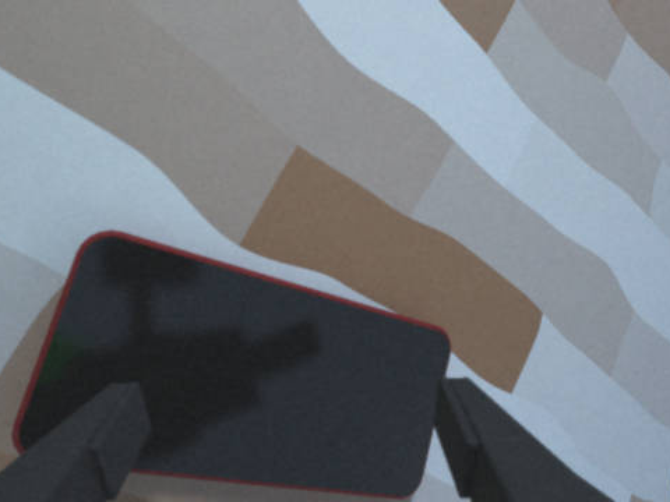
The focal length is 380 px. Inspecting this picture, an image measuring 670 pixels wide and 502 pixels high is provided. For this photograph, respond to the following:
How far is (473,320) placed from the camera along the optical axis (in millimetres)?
180

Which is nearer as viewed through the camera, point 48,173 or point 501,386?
point 48,173

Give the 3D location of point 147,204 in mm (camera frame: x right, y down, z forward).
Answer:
(-62, -15, 122)

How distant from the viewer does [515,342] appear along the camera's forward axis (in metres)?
0.191

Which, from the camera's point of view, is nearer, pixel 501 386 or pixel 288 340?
pixel 288 340

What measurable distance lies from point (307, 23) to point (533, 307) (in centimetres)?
16.7

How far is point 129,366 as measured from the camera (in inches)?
4.39

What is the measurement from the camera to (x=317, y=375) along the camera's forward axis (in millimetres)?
138

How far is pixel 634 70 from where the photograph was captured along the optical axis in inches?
9.31

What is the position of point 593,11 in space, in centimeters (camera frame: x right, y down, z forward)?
(14.2, -13.2, 22.2)

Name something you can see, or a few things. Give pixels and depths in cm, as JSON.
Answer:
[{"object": "phone", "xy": [240, 371], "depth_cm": 12.6}]

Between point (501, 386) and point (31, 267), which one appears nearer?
point (31, 267)

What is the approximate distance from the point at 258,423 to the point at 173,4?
0.146 metres

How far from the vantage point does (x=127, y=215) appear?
120 mm

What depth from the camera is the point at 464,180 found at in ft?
0.590

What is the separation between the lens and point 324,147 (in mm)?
150

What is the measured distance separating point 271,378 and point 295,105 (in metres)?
0.101

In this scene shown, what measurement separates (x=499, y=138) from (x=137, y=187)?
0.532 feet
